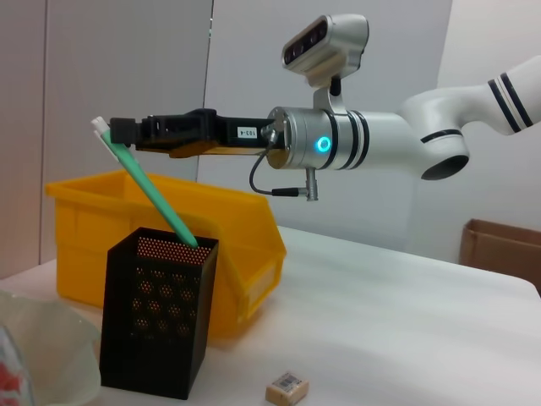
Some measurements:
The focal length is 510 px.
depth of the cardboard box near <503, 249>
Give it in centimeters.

264.1 centimeters

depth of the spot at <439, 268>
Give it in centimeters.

80.5 centimeters

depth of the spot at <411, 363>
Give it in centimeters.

50.2 centimeters

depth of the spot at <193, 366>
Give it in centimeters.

40.1 centimeters

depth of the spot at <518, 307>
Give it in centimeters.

68.8 centimeters

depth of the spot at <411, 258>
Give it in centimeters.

83.5 centimeters

